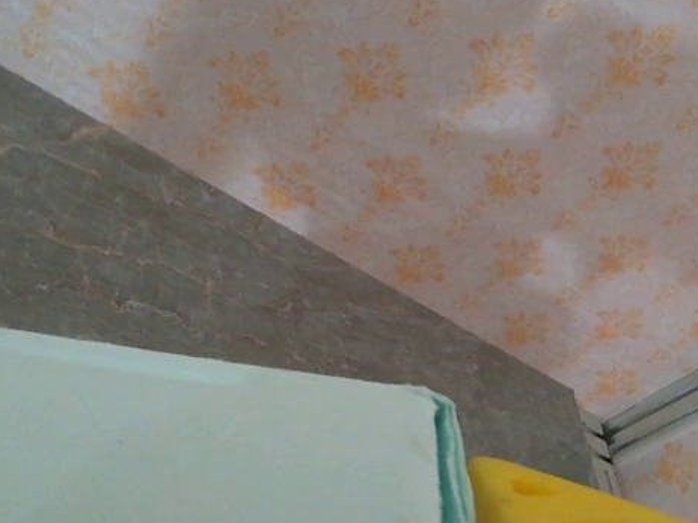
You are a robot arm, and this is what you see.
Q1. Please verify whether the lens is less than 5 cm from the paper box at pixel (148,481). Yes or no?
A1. No.

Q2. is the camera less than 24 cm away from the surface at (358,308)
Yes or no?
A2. No.

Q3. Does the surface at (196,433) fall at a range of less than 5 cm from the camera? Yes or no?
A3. No.

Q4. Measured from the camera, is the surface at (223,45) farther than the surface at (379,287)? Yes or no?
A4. No.

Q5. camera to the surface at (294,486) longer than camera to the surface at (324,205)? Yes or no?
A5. No.

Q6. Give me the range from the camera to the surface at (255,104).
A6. 45.5 cm.

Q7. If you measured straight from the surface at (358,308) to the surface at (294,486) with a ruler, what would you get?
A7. 45.0 cm.

